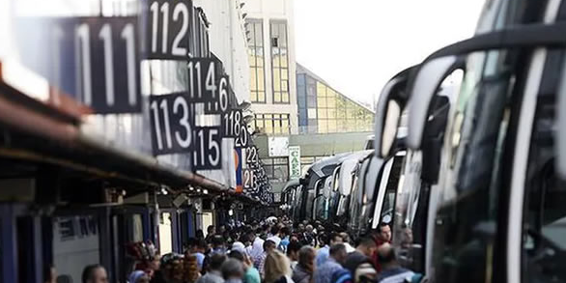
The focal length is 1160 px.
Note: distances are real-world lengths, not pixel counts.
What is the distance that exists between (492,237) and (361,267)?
8.67 feet

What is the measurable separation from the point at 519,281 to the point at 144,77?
5538mm

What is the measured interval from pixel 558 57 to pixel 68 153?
107 inches

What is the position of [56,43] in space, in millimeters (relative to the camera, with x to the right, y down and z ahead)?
(-1289, -555, 6614)

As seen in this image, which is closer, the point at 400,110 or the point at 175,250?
the point at 400,110

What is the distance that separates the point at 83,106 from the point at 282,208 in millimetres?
68575

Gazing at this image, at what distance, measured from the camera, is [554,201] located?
6932 millimetres

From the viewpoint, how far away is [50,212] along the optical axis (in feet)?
30.8

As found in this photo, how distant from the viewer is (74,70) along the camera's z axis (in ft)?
21.9

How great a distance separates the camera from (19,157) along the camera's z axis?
6239mm

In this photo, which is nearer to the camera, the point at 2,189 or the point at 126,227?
the point at 2,189

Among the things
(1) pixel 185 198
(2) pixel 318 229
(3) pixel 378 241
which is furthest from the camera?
(2) pixel 318 229

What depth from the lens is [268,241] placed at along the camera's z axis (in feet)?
49.2

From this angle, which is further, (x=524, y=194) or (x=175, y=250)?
(x=175, y=250)

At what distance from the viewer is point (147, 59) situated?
10309mm

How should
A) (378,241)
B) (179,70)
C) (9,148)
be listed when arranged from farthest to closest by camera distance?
(179,70), (378,241), (9,148)

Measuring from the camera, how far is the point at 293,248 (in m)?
14.1

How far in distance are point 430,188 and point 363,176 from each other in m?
7.55

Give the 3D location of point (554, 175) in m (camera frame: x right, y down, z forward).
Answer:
(1.58, 0.20, 6.75)

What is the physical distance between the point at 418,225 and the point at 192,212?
662 inches

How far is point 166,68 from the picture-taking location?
15.5 metres

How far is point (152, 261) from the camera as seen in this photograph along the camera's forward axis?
12.7 metres

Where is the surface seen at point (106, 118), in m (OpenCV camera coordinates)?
(-1.28, -0.17, 8.41)
